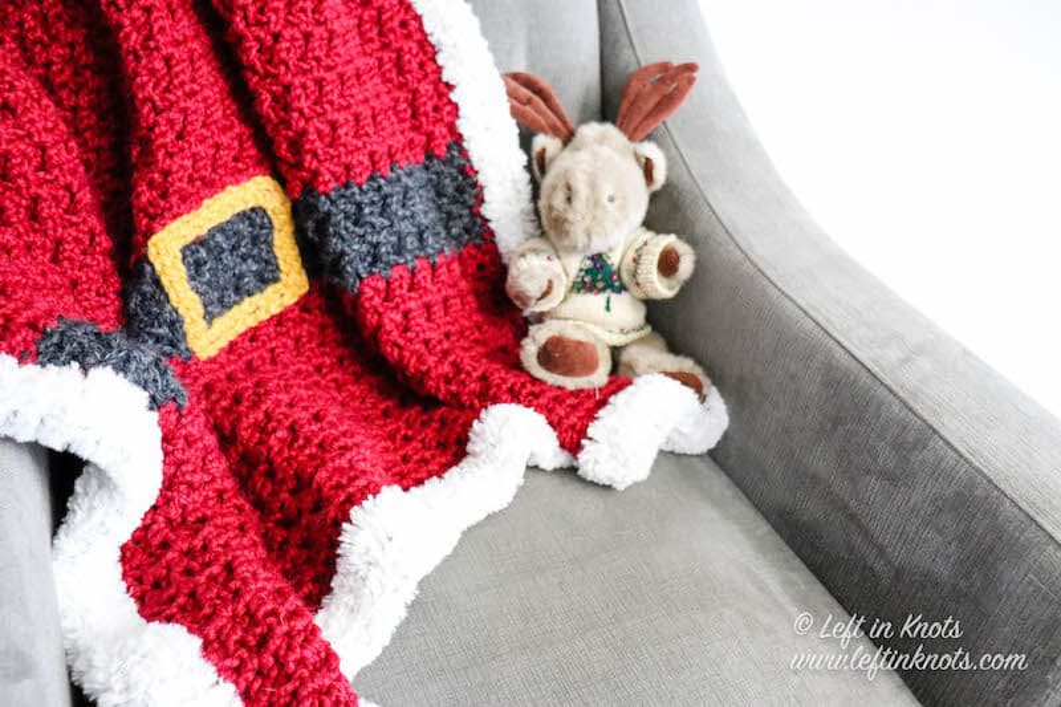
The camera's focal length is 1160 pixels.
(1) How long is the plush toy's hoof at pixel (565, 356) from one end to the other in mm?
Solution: 74
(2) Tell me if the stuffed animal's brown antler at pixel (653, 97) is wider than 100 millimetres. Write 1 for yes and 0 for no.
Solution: 0
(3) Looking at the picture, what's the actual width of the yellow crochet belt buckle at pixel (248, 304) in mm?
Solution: 143
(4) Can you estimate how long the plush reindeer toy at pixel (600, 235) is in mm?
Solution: 262
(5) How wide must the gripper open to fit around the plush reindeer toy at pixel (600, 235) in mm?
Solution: 142
